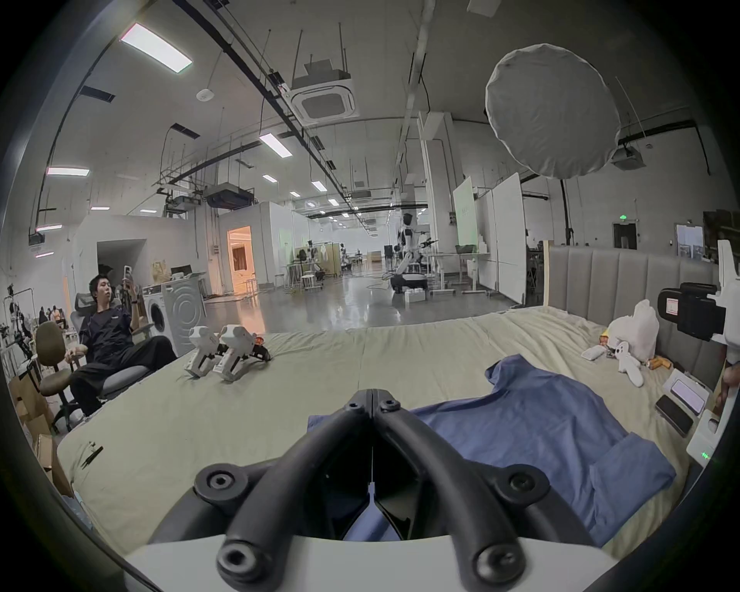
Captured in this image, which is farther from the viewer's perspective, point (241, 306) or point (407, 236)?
point (241, 306)

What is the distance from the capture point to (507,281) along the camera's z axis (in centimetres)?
288.4

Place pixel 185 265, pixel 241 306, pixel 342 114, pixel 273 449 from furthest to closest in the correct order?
pixel 185 265 → pixel 241 306 → pixel 342 114 → pixel 273 449

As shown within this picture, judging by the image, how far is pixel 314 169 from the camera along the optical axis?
20.310 ft

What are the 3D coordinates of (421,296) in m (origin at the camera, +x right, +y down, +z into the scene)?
(0.822, 0.006, 3.484)

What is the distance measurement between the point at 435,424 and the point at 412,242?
3.855 meters

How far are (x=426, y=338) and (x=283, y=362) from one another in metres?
0.567

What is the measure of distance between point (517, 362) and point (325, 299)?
4.246 m

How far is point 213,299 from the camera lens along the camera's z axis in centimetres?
573.3

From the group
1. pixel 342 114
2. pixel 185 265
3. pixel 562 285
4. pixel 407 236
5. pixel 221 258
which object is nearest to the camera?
pixel 562 285

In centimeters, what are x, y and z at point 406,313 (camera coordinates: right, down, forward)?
(49.1, 23.3, 297.7)

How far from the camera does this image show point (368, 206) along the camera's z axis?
7079 mm

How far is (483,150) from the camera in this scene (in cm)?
530.2

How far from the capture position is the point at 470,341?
77.3 cm

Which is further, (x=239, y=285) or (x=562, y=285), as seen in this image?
(x=239, y=285)

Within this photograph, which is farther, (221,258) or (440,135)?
(221,258)

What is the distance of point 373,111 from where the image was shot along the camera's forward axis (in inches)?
170.00

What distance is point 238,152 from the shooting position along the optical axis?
3.680 m

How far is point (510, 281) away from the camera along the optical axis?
9.110ft

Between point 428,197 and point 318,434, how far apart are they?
6448mm

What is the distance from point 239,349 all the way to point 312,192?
7.653 metres

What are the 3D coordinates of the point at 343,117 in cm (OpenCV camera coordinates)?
(-44.5, -298.2, 281.9)

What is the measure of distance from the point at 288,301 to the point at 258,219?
11.676 ft
